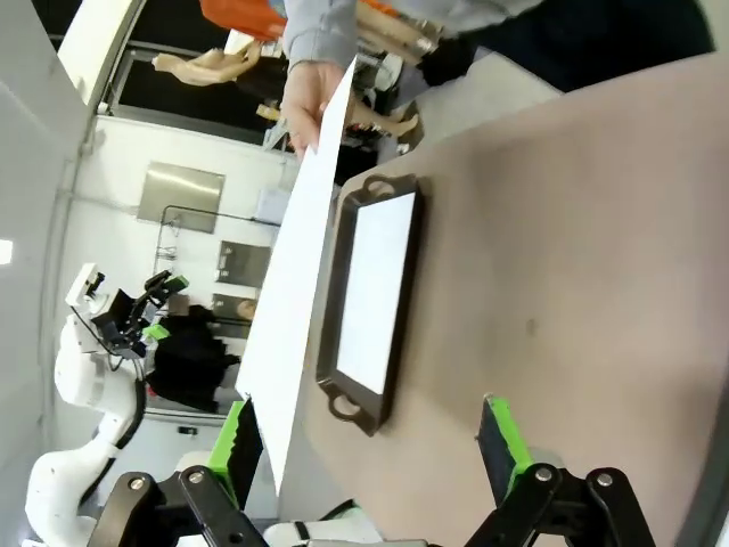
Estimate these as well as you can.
Q: Let me know the depth of the spot at (510, 68). (in centimeters) Answer in a sentence.
A: Looking through the camera, the spot at (510, 68) is about 168 cm away.
Q: How far off is the spot at (117, 259) from whoever took this picture in centimeters? Answer in a sentence.
A: The image puts the spot at (117, 259) at a depth of 375 cm.
Q: Quick one: depth of the spot at (134, 498) in centimeters? Answer in a sentence.
A: From the viewpoint of this photo, the spot at (134, 498) is 8 cm away.
